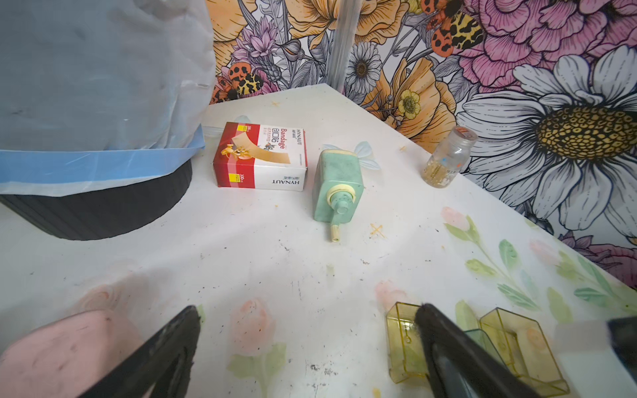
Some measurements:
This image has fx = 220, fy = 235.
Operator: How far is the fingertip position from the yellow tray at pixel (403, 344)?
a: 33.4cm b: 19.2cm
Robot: b
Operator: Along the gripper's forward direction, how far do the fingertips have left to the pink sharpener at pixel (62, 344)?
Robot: 1.9cm
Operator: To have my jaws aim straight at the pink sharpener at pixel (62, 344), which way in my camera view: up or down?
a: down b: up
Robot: a
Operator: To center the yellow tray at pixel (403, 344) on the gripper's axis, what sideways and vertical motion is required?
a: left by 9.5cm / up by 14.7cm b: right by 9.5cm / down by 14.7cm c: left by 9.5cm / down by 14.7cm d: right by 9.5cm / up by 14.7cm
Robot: b
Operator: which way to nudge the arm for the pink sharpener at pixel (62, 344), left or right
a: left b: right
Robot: a
